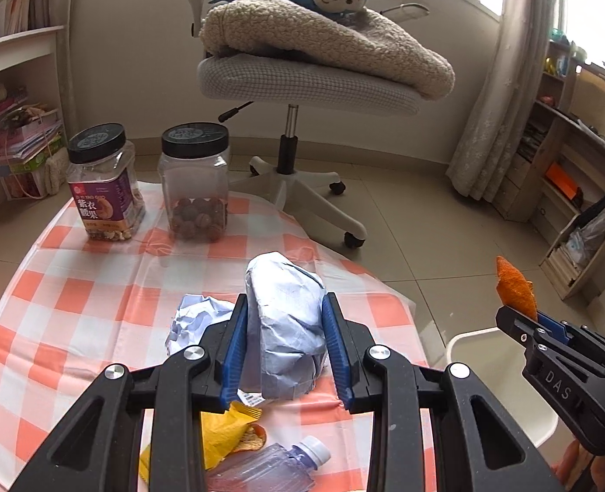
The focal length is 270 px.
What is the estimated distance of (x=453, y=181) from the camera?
125.5 centimetres

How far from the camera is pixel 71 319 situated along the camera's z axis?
0.244 m

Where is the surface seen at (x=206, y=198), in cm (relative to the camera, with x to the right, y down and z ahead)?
(-13.1, -6.4, 34.8)

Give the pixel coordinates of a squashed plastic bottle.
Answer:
[266,475]

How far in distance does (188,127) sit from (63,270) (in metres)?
0.296

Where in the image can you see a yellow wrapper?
[222, 432]

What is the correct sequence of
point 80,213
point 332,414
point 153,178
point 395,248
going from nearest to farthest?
point 332,414 < point 80,213 < point 395,248 < point 153,178

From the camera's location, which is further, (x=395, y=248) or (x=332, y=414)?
(x=395, y=248)

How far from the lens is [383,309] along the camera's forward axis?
0.353 meters

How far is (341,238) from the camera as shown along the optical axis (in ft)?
2.827

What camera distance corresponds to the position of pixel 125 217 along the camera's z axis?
1.110ft

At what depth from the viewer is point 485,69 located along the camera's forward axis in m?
0.990

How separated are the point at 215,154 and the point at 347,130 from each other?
1059mm

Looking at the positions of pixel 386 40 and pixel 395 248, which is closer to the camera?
pixel 386 40

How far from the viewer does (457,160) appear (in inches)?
48.02

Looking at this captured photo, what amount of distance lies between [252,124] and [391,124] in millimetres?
692

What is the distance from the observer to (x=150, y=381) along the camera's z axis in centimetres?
6.3

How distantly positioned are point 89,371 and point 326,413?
0.265 metres

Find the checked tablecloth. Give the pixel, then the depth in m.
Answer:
(73, 296), 0.267 m

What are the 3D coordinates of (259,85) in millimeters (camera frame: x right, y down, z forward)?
(-63, -247, 357)
